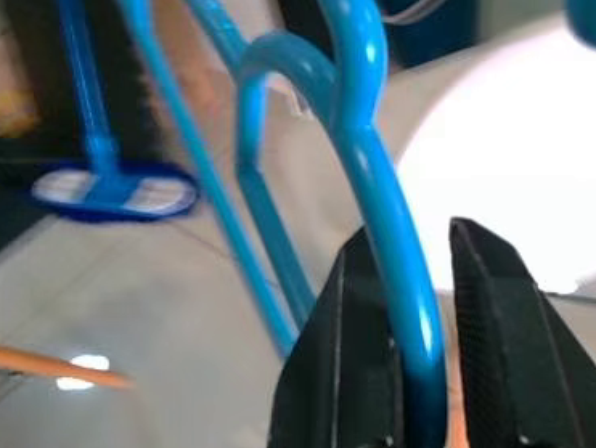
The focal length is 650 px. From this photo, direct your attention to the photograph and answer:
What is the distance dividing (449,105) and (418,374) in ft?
0.981

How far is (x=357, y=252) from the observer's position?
0.283ft

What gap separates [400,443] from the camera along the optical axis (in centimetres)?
6.8

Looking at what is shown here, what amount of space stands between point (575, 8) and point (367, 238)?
3.9cm

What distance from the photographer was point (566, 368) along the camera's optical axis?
71mm

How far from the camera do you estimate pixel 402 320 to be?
0.245ft

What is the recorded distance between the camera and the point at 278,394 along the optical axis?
0.073m

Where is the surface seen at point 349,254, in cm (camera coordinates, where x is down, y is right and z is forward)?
(0.4, 0.7, 8.6)

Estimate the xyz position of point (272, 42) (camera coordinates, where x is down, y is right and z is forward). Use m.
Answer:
(-0.029, -0.004, 0.105)

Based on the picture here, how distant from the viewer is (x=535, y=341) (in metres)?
0.074

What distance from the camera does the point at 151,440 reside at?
969 mm

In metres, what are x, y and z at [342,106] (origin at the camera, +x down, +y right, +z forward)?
(-0.014, 0.005, 0.077)

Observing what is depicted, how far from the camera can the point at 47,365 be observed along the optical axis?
0.941 m

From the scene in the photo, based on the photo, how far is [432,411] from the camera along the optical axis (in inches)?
2.98

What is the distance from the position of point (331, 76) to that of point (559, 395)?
0.151 feet
